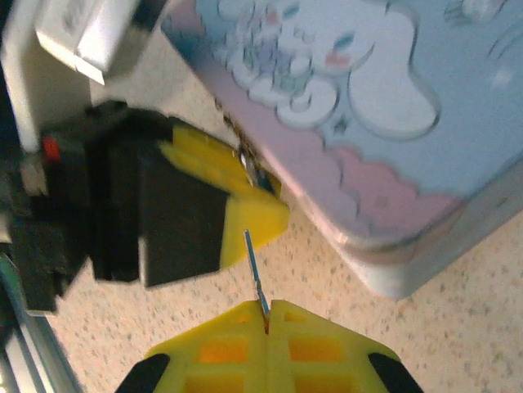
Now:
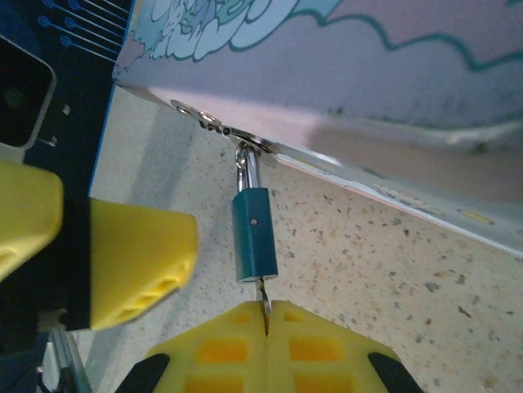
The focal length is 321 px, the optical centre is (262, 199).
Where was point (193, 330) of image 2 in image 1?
on the gripper
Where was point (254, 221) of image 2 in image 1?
moved
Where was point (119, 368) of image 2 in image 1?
hidden
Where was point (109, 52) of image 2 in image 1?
out of view
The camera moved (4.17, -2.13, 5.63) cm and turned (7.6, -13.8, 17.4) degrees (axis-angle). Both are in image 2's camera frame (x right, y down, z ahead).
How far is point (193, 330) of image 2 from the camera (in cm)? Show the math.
Same point in image 1: it moves with the camera, so can't triangulate
Estimated depth: about 7.3 cm
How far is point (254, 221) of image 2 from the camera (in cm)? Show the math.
Same point in image 1: it moved, so can't triangulate
Estimated depth: about 8.7 cm
